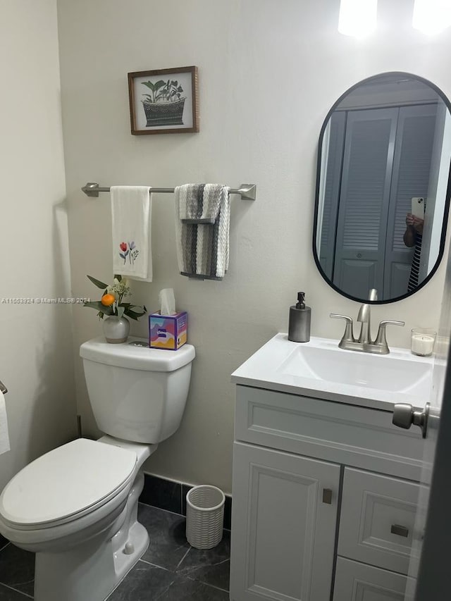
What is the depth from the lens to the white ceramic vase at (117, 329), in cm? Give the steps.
Edges: (115, 316), (115, 343)
True span across the line of sight ≈ 11.2 cm
Span in the image = 343 - 316 = 27 px
Focal length ≈ 440 px
Depth = focal length * true span / span in the image = 440 * 11.2 / 27 = 182.5 cm
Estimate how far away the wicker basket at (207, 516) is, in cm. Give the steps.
Edges: (205, 484), (204, 549)
True span across the line of sight ≈ 25.7 cm
Span in the image = sqrt((205 - 204)^2 + (549 - 484)^2) = 65 px
Depth = focal length * true span / span in the image = 440 * 25.7 / 65 = 174.0 cm
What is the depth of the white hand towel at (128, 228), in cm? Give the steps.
Edges: (131, 186), (132, 279)
True span across the line of sight ≈ 36.4 cm
Span in the image = sqrt((132 - 131)^2 + (279 - 186)^2) = 93 px
Depth = focal length * true span / span in the image = 440 * 36.4 / 93 = 172.2 cm
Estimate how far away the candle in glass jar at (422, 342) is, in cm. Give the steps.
Edges: (423, 332), (423, 356)
True span across the line of sight ≈ 7.8 cm
Span in the image = 356 - 332 = 24 px
Depth = focal length * true span / span in the image = 440 * 7.8 / 24 = 143.0 cm
